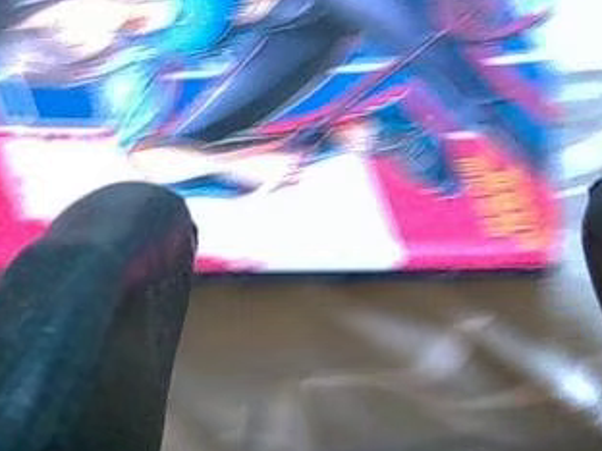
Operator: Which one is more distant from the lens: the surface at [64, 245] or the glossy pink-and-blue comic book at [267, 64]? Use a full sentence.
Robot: Between the surface at [64, 245] and the glossy pink-and-blue comic book at [267, 64], the object deeper in the scene is the glossy pink-and-blue comic book at [267, 64].
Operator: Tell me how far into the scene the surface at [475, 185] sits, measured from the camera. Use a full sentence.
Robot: Relative to the camera, the surface at [475, 185] sits at a depth of 252 millimeters.
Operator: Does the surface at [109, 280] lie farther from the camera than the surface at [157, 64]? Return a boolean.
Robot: False
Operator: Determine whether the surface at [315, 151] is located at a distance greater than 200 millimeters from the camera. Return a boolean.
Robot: True
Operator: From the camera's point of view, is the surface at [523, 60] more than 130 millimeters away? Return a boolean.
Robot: True
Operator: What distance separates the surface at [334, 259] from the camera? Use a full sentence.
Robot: The camera sees the surface at [334, 259] at a depth of 256 millimeters.
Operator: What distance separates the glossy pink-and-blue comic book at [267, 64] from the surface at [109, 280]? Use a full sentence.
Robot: The direct distance between the glossy pink-and-blue comic book at [267, 64] and the surface at [109, 280] works out to 212 millimeters.
